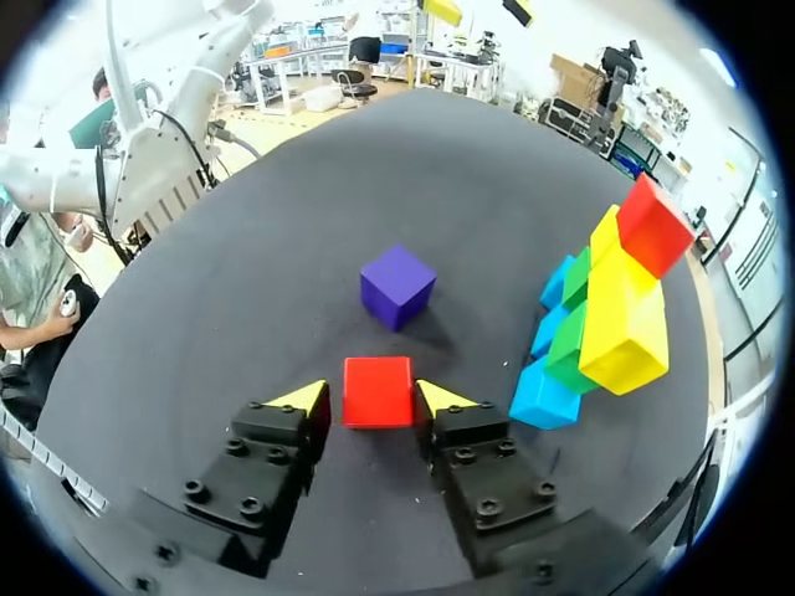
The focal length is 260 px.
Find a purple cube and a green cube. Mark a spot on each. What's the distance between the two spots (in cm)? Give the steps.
Purple cube: pixel (395, 282), depth ≈ 13.3 cm
Green cube: pixel (564, 350), depth ≈ 9.3 cm
Gap across the image ≈ 8.0 cm
Depth gap = 13.3 - 9.3 = 4.0 cm
Straight-line distance = sqrt(gap across the image^2 + depth gap^2) = sqrt(8.0^2 + 4.0^2) = 8.9 cm
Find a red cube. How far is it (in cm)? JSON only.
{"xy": [377, 394], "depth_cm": 9.8}
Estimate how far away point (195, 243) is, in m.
0.190
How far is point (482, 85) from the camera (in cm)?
207.1
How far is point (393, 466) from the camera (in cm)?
10.9
